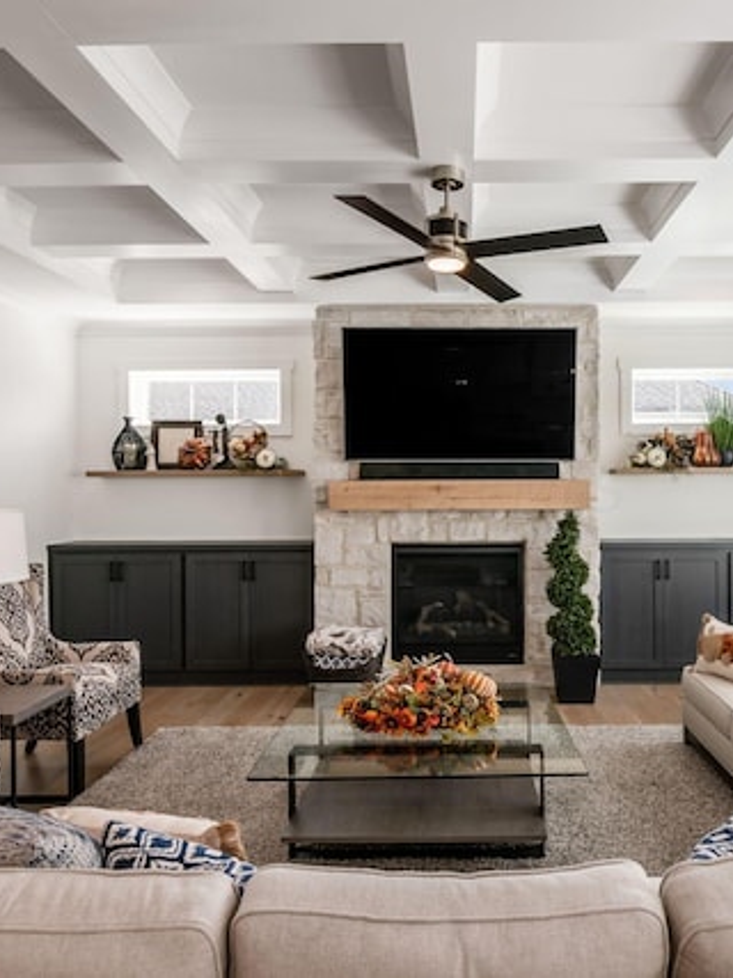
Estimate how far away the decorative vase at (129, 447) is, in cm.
584.8
